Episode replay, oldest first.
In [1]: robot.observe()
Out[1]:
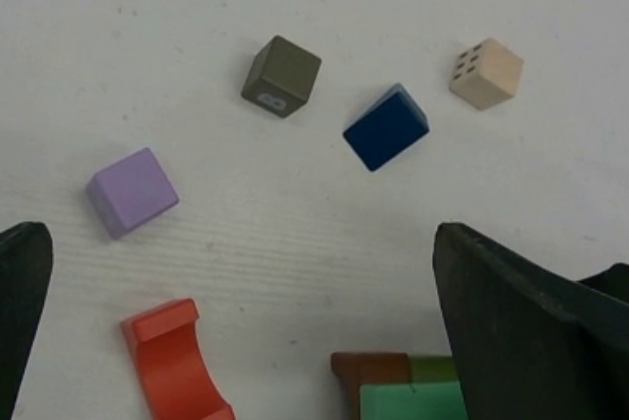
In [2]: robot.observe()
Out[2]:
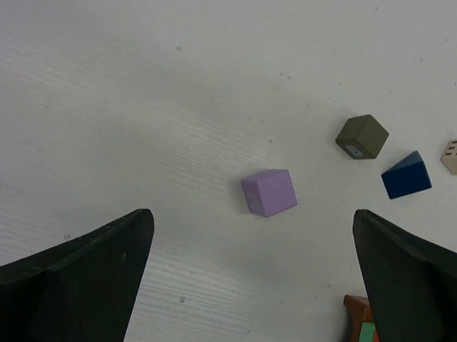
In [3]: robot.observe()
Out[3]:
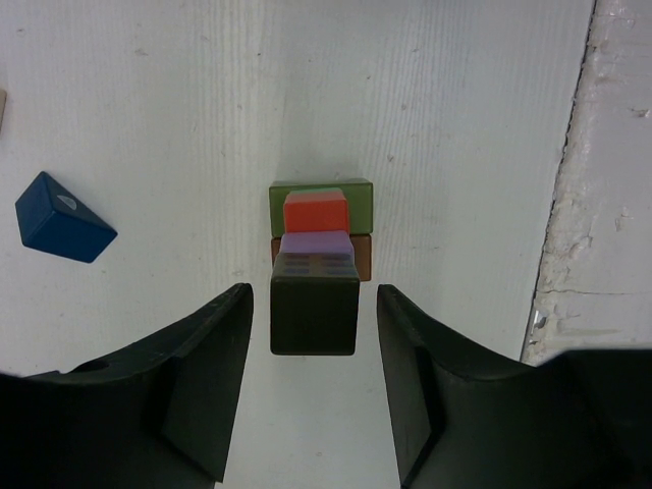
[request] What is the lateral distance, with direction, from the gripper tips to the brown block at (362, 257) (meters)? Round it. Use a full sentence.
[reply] The TCP must translate sideways to align with the brown block at (362, 257), by 0.03 meters to the right.
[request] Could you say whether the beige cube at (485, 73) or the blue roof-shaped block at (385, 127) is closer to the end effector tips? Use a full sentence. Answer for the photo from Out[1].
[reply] Between the beige cube at (485, 73) and the blue roof-shaped block at (385, 127), the end effector is closest to the blue roof-shaped block.
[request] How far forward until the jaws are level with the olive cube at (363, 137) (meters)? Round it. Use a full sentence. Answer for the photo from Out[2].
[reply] Along the gripper's pointing direction, the olive cube at (363, 137) lies ahead of the fingertips by 0.14 meters.
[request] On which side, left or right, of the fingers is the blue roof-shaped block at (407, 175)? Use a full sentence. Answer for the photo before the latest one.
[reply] To line up with the blue roof-shaped block at (407, 175), the gripper must shift right.
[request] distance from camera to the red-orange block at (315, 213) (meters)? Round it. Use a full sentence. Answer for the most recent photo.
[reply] The red-orange block at (315, 213) has a depth from the camera of 0.19 meters.
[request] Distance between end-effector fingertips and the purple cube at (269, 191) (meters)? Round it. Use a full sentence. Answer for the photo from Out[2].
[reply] The gap between the jaw tips and the purple cube at (269, 191) is about 0.10 meters.
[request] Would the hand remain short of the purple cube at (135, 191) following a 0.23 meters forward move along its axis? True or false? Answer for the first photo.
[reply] false
